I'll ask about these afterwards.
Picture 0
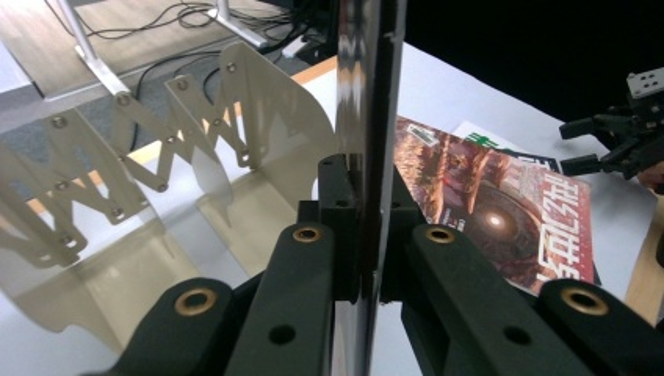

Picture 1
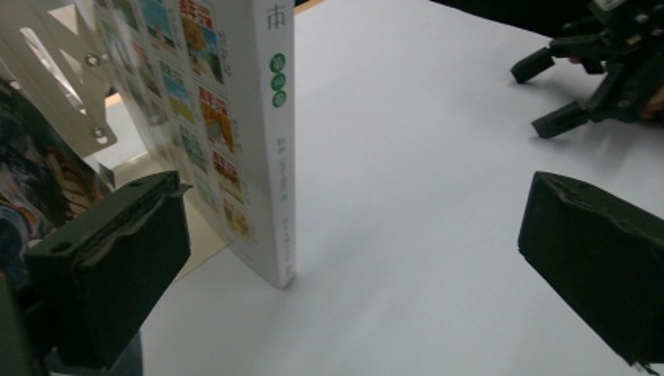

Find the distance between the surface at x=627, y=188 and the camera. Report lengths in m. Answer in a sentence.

It's about 0.288 m away.

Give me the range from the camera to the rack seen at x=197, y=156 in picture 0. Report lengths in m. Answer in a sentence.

The camera is 0.342 m from the rack seen at x=197, y=156 in picture 0.

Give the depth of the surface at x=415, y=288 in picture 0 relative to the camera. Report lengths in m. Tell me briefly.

Around 0.078 m.

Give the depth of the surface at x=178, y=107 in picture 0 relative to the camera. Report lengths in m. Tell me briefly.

Roughly 0.288 m from the viewpoint.

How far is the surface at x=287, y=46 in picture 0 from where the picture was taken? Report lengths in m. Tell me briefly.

Estimated at 1.911 m.

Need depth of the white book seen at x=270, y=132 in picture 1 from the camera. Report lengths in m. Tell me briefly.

Somewhere near 0.134 m.

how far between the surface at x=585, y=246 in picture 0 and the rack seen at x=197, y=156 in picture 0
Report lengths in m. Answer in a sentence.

They're about 0.419 m apart.

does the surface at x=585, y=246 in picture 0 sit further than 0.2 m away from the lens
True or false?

true

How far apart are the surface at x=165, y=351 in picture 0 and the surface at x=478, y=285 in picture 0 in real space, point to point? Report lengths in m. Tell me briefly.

Looks like 0.052 m.

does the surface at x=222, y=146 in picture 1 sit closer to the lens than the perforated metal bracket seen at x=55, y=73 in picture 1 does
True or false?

true

